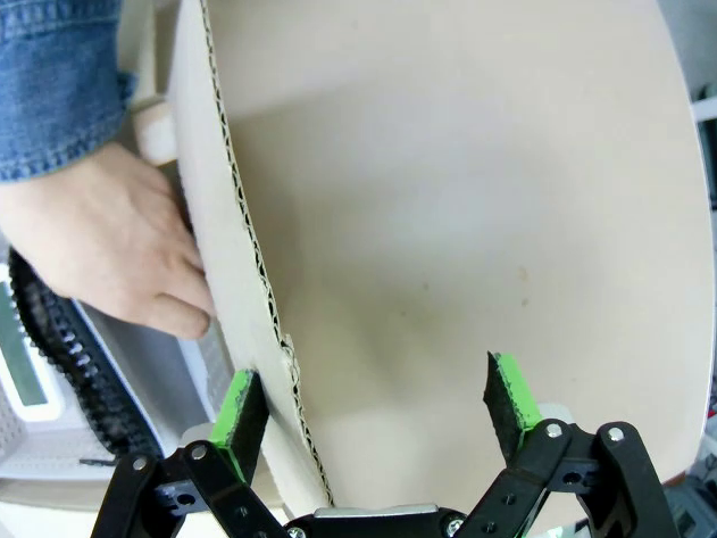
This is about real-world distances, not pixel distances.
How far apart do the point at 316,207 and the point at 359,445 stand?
200 mm

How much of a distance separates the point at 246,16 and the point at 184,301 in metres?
0.23

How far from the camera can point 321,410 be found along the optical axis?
0.33 m

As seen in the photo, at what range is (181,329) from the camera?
0.716ft

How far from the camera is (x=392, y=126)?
0.30m

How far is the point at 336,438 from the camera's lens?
332mm

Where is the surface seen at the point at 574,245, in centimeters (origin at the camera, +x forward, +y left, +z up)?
(30.6, -17.5, 2.0)

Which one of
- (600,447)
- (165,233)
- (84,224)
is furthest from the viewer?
(165,233)

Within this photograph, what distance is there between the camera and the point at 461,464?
1.097ft

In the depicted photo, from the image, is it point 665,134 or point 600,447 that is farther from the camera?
point 665,134

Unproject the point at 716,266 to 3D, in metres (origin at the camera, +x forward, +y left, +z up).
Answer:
(0.312, -0.368, 0.005)

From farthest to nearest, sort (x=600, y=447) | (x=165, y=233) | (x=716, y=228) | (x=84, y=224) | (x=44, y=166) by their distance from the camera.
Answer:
(x=716, y=228) → (x=165, y=233) → (x=84, y=224) → (x=44, y=166) → (x=600, y=447)

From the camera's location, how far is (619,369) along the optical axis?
1.052 feet

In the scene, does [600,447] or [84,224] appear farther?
[84,224]

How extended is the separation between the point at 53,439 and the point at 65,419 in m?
0.04

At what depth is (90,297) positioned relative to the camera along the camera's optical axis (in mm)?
189

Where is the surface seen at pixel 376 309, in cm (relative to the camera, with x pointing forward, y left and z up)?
(31.6, -1.4, -3.1)

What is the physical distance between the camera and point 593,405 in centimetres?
32.6

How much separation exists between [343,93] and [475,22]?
0.12 meters

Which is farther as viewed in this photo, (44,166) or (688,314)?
(688,314)

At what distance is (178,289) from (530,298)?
0.840 feet

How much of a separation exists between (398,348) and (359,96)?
0.20m

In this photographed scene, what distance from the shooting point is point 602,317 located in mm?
314
